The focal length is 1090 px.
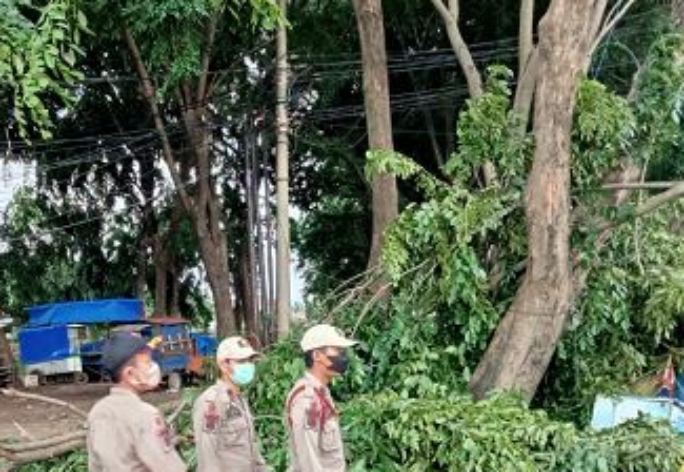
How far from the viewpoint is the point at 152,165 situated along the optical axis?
28.4 m

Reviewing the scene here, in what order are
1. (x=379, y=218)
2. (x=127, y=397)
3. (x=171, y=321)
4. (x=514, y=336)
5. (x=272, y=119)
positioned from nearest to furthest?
(x=127, y=397)
(x=514, y=336)
(x=379, y=218)
(x=272, y=119)
(x=171, y=321)

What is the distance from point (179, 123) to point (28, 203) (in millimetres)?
7764

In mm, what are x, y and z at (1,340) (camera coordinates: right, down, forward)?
(-8823, 2685, 27602)

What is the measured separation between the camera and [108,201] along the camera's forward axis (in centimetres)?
2962

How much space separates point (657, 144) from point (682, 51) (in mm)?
779

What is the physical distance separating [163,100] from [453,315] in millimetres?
13465

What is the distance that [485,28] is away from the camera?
771 inches

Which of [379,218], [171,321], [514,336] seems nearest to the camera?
[514,336]

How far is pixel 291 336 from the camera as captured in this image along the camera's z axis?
30.2 ft

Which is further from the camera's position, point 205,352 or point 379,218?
point 205,352

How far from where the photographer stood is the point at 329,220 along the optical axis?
24.9 m

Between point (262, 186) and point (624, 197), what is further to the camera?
point (262, 186)

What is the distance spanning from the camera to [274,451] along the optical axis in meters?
7.59

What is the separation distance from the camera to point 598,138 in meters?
9.02

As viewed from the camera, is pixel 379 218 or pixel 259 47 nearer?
pixel 379 218

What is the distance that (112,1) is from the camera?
14558 millimetres

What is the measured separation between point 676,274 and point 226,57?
14594 millimetres

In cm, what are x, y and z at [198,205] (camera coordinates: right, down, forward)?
(-291, -61, 2203)

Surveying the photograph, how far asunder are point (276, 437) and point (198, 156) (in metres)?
14.2

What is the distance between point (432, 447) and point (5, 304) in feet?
90.8

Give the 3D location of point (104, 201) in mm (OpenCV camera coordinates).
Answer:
(-6511, -950, 29582)

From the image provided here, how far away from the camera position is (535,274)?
8.65 meters
